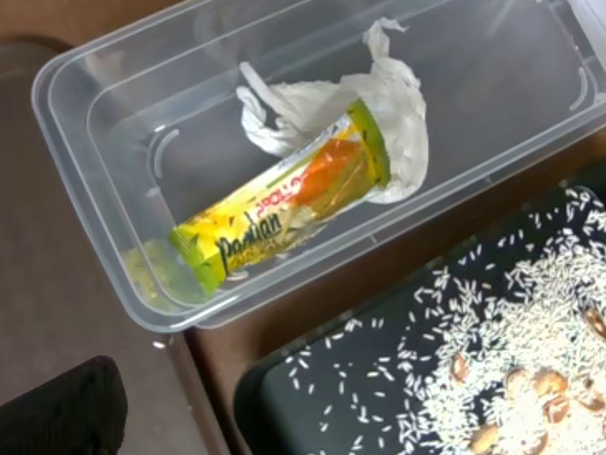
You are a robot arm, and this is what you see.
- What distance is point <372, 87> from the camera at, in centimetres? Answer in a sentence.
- Point <372, 87> appears at a camera distance of 31.1 cm.
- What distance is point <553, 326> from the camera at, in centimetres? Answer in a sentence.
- Point <553, 326> appears at a camera distance of 32.3 cm.
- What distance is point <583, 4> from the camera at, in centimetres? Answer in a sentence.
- Point <583, 4> appears at a camera distance of 32.6 cm.
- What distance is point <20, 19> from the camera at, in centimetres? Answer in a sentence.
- Point <20, 19> appears at a camera distance of 36.8 cm.
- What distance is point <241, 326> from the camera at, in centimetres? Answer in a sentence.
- Point <241, 326> appears at a camera distance of 33.5 cm.
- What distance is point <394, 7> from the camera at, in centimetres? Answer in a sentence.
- Point <394, 7> appears at a camera distance of 34.1 cm.
